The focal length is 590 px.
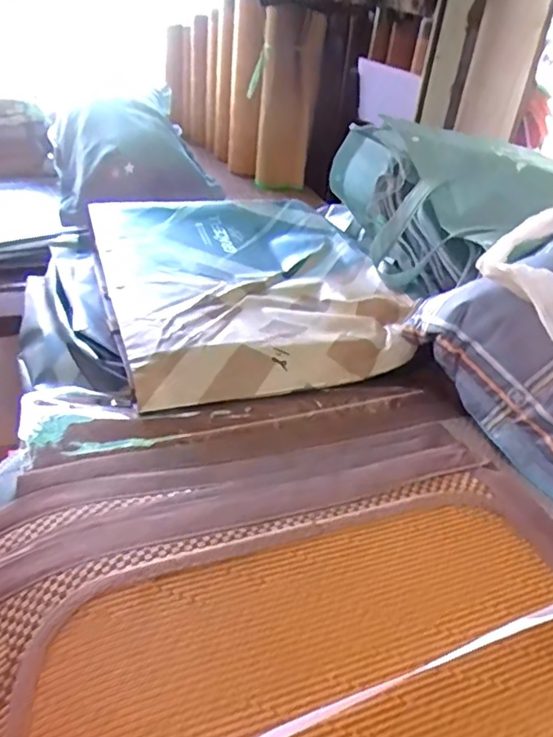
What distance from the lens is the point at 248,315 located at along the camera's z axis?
2.472 ft

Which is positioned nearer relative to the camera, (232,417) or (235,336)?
(232,417)

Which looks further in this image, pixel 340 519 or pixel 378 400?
pixel 378 400

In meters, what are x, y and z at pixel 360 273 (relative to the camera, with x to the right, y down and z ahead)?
(0.128, -0.144, 0.894)

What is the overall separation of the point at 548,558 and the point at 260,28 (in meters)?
2.284

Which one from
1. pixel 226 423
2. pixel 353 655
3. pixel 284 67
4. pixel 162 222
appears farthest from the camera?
pixel 284 67

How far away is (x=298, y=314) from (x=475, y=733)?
20.47 inches

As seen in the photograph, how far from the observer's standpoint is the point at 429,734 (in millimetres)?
352

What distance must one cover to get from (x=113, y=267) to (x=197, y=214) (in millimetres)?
268

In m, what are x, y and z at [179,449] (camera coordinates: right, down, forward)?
(-0.093, 0.078, 0.562)

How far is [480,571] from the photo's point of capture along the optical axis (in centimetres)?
44.4

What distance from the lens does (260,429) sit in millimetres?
615

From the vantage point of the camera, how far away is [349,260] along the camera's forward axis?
931mm

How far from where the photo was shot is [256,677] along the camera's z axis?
365 mm

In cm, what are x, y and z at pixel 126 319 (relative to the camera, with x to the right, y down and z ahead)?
(-18.9, -6.2, 74.0)

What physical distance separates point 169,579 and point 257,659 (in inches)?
3.15

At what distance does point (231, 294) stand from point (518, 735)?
590mm

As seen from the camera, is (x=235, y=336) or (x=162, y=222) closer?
(x=235, y=336)

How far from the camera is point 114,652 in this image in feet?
1.205

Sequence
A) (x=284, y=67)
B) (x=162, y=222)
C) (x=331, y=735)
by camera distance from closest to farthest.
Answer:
(x=331, y=735)
(x=162, y=222)
(x=284, y=67)

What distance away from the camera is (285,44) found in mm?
2118

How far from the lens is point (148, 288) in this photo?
772 mm

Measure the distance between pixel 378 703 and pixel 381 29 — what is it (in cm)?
238.1
